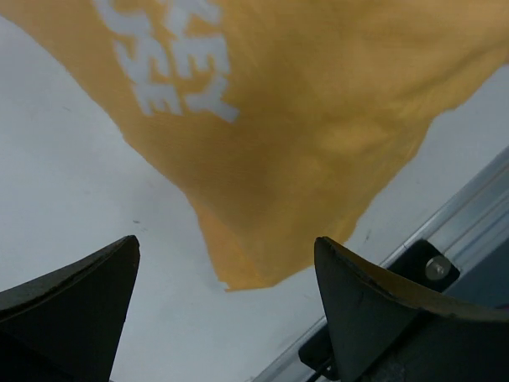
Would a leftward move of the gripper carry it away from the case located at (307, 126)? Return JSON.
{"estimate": true}
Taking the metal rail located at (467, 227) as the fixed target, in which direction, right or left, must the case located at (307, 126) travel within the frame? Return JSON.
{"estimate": "right"}
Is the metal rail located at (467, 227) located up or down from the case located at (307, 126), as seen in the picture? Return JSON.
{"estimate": "down"}
